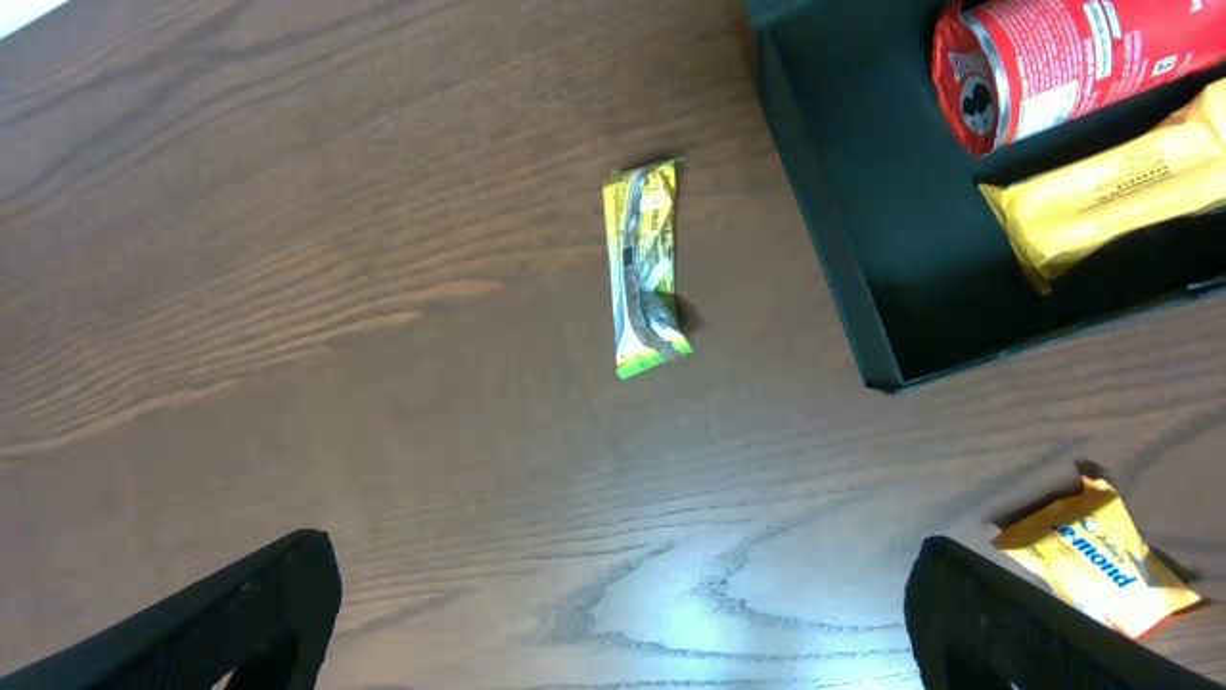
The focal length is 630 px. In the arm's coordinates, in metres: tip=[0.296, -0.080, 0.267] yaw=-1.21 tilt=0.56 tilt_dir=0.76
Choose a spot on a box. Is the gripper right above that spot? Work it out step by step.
Box: at (943, 309)
Going straight down, the gripper lands at: (725, 430)
Gap right in the picture ≈ 0.117 m
Gap up in the picture ≈ 0.068 m
Picture right, in the arm's axes = (cos(yaw), sin(yaw)) = (cos(-1.21), sin(-1.21)) = (0.353, -0.936)
Picture up, in the arm's axes = (-sin(yaw), cos(yaw)) = (0.936, 0.353)
Move = gap right × picture right + gap up × picture up = 0.117 × (0.353, -0.936) + 0.068 × (0.936, 0.353) = (0.105, -0.086) m
New position = tip + move = (0.296, -0.080) + (0.105, -0.086) = (0.401, -0.166) m
Length of the move = √(0.105² + (-0.086)²) = 0.136 m
Lined up (within 0.02 m)? 0.136 ≥ 0.02, so no
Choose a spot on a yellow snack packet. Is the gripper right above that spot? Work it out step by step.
Yellow snack packet: at (1075, 543)
Going straight down, the gripper lands at: (725, 430)
Gap right in the picture ≈ 0.169 m
Gap up in the picture ≈ -0.048 m
Picture right, in the arm's axes = (cos(yaw), sin(yaw)) = (cos(-1.21), sin(-1.21)) = (0.353, -0.936)
Picture up, in the arm's axes = (-sin(yaw), cos(yaw)) = (0.936, 0.353)
Move = gap right × picture right + gap up × picture up = 0.169 × (0.353, -0.936) + (-0.048) × (0.936, 0.353) = (0.015, -0.175) m
New position = tip + move = (0.296, -0.080) + (0.015, -0.175) = (0.311, -0.255) m
Length of the move = √(0.015² + (-0.175)²) = 0.176 m
Lined up (within 0.02 m)? 0.176 ≥ 0.02, so no
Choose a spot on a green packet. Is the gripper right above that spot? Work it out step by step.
Green packet: at (640, 190)
Going straight down, the gripper lands at: (725, 430)
Gap right in the picture ≈ -0.045 m
Gap up in the picture ≈ 0.133 m
Picture right, in the arm's axes = (cos(yaw), sin(yaw)) = (cos(-1.21), sin(-1.21)) = (0.353, -0.936)
Picture up, in the arm's axes = (-sin(yaw), cos(yaw)) = (0.936, 0.353)
Move = gap right × picture right + gap up × picture up = -0.045 × (0.353, -0.936) + 0.133 × (0.936, 0.353) = (0.109, 0.089) m
New position = tip + move = (0.296, -0.080) + (0.109, 0.089) = (0.405, 0.009) m
Length of the move = √(0.109² + 0.089²) = 0.141 m
Lined up (within 0.02 m)? 0.141 ≥ 0.02, so no
